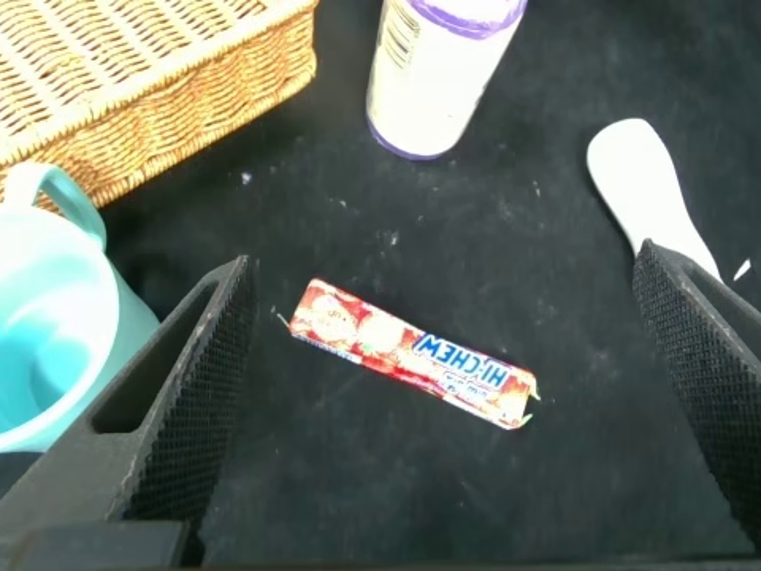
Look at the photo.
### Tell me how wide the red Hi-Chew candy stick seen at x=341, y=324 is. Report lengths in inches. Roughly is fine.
Maybe 1 inch.

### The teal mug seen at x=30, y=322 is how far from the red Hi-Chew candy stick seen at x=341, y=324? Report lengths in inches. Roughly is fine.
Roughly 6 inches.

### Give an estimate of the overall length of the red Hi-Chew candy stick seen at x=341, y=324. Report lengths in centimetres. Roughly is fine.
I'd put the red Hi-Chew candy stick seen at x=341, y=324 at 12 centimetres.

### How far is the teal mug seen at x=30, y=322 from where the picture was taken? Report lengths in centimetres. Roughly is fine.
About 23 centimetres from the camera.

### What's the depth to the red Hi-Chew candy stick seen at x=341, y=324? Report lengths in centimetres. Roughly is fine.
It's about 26 centimetres away.

